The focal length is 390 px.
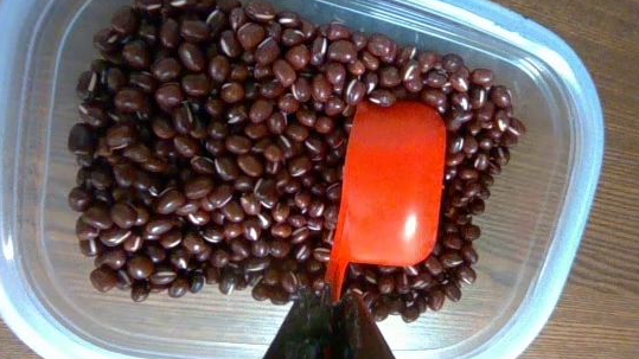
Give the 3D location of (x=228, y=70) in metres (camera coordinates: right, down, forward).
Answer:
(-0.026, -0.031, 0.109)

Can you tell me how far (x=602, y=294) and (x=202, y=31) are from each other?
10.27 inches

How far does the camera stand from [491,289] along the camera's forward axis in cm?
20.8

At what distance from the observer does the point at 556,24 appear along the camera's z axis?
0.601 ft

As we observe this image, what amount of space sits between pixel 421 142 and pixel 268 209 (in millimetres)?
52

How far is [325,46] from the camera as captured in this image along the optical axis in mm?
115

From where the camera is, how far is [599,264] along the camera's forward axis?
22.0 cm

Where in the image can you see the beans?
(208, 159)

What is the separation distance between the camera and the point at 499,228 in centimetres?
20.0

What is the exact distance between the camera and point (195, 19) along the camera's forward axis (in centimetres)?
10.5

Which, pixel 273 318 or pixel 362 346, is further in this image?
pixel 273 318

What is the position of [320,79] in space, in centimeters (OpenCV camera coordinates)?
(0.0, -3.0, 11.5)

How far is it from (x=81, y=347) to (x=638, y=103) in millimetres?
272

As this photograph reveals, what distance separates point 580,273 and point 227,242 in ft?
0.681

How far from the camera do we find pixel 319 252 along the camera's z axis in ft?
0.424

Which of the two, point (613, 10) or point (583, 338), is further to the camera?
point (583, 338)

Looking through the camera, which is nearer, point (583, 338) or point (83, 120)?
point (83, 120)

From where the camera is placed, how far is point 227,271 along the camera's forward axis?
0.130m
